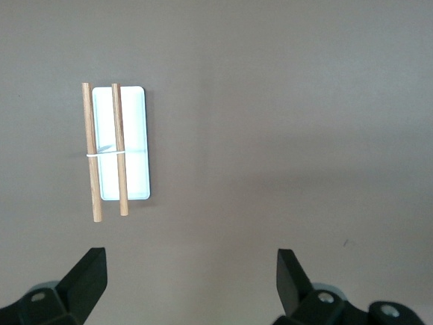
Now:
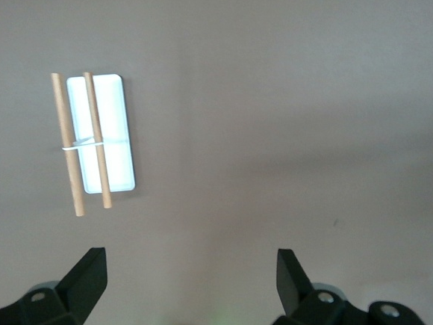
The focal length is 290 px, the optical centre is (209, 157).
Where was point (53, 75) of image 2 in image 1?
[84, 84]
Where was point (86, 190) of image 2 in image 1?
[102, 197]
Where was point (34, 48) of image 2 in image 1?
[63, 58]
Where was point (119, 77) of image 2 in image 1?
[142, 89]
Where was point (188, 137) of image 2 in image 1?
[205, 150]
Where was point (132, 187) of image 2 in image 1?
[147, 197]
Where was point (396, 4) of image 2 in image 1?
[413, 32]
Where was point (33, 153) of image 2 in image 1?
[53, 158]
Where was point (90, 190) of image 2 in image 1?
[106, 197]
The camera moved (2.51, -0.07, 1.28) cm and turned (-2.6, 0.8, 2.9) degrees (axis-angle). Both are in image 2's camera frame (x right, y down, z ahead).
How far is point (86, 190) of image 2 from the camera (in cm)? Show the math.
In image 1: (102, 197)
Lens distortion: small
Without the rotation = (102, 197) rotated by (2.6, -0.8, -2.9) degrees = (100, 189)
Disparity in x = 100 - 86 = 14 px
Pixels from centre = 100 - 209 = -109 px
Depth = (focal length · move right - pixels from centre · move ahead) / disparity = (290 · 2.51 - (-109) · 1.28) / 14 = (727.9 - (-139.52)) / 14 = 867.42 / 14 = 62.0 cm
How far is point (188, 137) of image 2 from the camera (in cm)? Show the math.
In image 1: (205, 150)
Lens distortion: small
Without the rotation = (205, 150) rotated by (2.6, -0.8, -2.9) degrees = (200, 137)
Disparity in x = 200 - 188 = 12 px
Pixels from centre = 200 - 209 = -9 px
Depth = (focal length · move right - pixels from centre · move ahead) / disparity = (290 · 2.51 - (-9) · 1.28) / 12 = (727.9 - (-11.52)) / 12 = 739.42 / 12 = 61.6 cm
